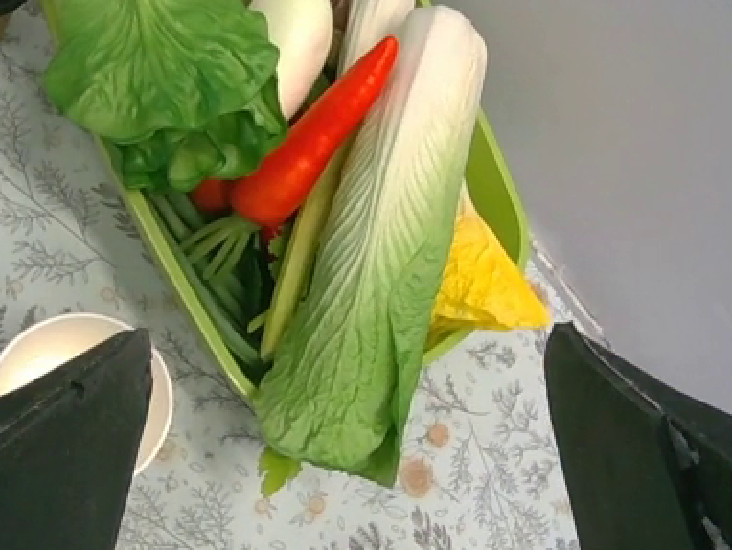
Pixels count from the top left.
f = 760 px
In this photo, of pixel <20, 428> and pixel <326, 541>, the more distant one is pixel <326, 541>.
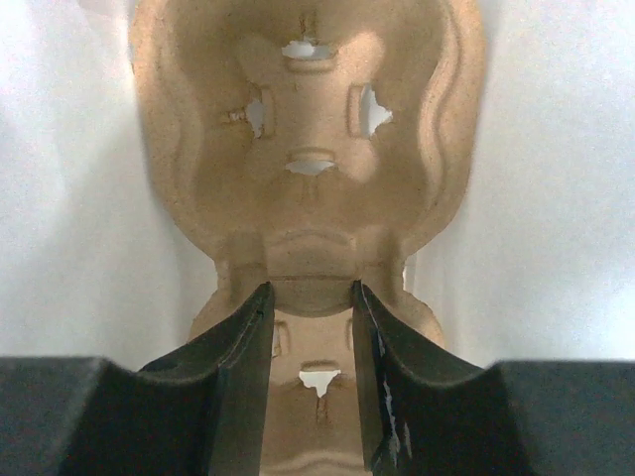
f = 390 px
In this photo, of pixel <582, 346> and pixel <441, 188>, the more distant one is pixel <582, 346>.
